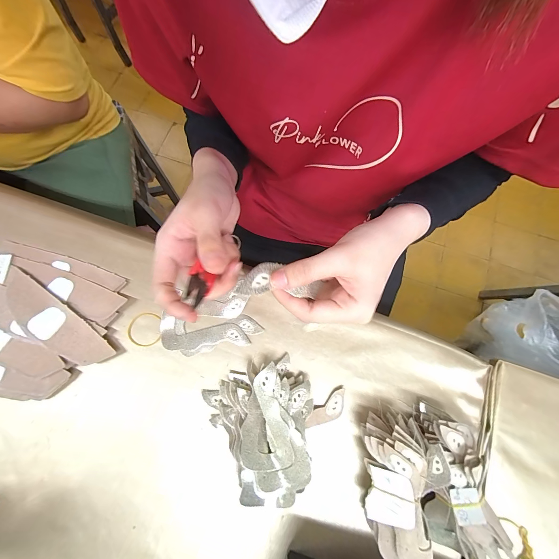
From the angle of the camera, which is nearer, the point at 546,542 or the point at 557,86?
the point at 557,86

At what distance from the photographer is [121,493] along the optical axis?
315 millimetres

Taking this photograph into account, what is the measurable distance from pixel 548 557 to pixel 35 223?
2.574 feet

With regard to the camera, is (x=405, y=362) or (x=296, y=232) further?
(x=296, y=232)

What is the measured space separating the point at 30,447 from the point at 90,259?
242mm

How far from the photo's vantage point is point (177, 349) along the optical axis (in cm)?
35.6

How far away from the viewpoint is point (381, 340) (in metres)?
0.37

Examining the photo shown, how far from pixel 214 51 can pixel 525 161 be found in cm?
30.4

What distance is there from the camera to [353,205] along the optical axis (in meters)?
0.34

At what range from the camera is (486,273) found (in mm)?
1173

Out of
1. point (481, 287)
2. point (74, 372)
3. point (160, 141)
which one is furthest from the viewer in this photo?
point (160, 141)

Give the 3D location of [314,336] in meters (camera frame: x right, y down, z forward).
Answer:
(0.048, 0.079, 0.372)

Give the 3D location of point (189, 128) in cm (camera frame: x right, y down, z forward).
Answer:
(-13.2, -22.0, 39.2)

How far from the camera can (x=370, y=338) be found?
1.221 feet

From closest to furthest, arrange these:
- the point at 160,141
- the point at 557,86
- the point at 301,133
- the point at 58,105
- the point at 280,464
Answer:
the point at 557,86
the point at 301,133
the point at 280,464
the point at 58,105
the point at 160,141

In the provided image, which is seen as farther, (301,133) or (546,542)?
(546,542)

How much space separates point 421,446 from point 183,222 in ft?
1.07

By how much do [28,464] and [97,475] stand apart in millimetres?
83

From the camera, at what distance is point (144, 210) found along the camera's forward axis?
72.9 centimetres

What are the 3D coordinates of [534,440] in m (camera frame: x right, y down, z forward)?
(0.313, 0.197, 0.329)

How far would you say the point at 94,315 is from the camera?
1.170 ft

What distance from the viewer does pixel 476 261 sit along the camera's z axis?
1221mm

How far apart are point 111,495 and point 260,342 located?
24.4 centimetres
